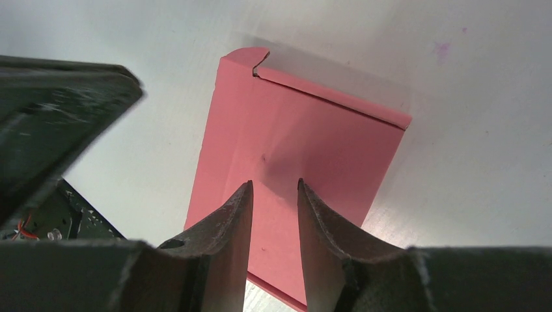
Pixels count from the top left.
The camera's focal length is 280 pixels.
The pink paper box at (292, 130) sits 3.2cm from the gripper's fingertips.
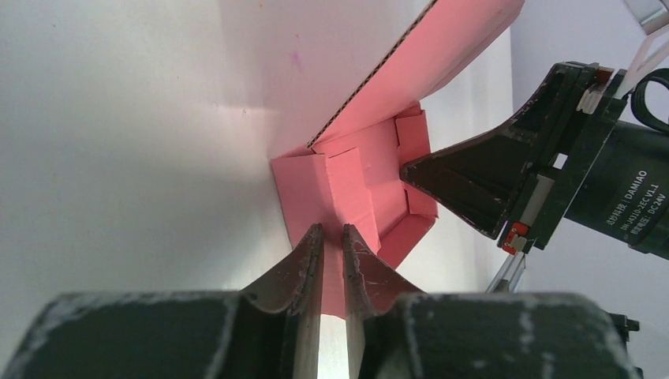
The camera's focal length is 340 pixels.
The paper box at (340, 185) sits 2.1cm from the gripper's fingertips.
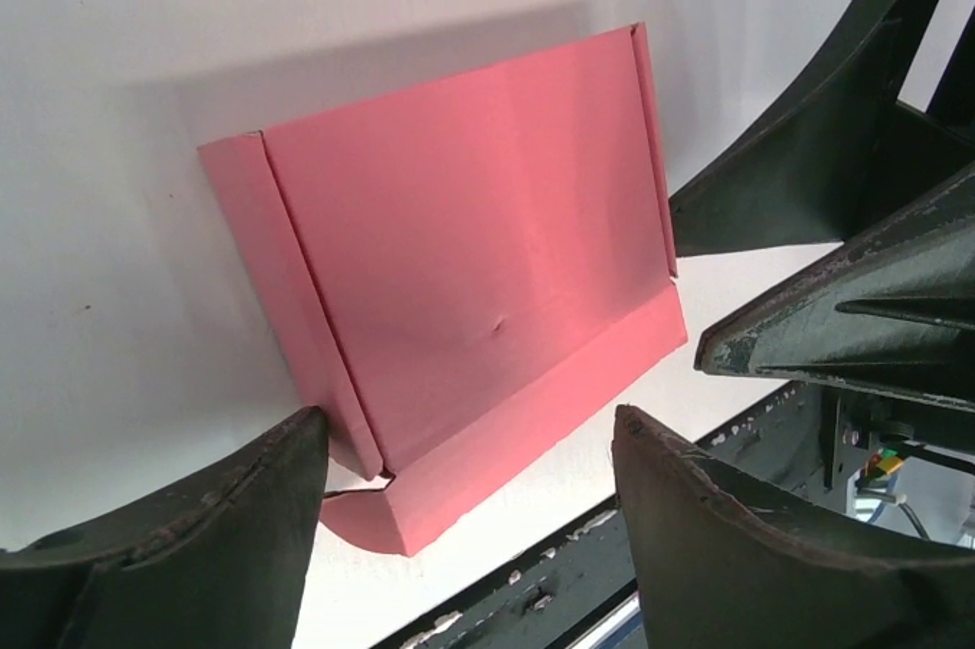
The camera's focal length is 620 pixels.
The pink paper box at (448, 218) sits 4.8cm from the gripper's fingertips.
